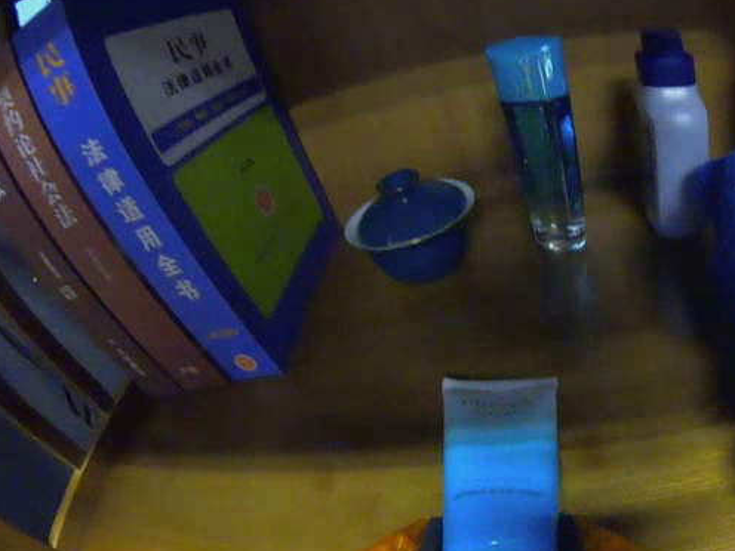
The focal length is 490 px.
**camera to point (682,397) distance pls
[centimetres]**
About 15.2 centimetres from the camera.

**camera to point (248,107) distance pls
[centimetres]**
About 29.4 centimetres from the camera.

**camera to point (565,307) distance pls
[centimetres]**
About 22.5 centimetres from the camera.

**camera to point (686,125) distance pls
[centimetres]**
About 19.2 centimetres from the camera.

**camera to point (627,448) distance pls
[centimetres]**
About 14.6 centimetres from the camera.

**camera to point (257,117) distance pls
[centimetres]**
About 30.2 centimetres from the camera.

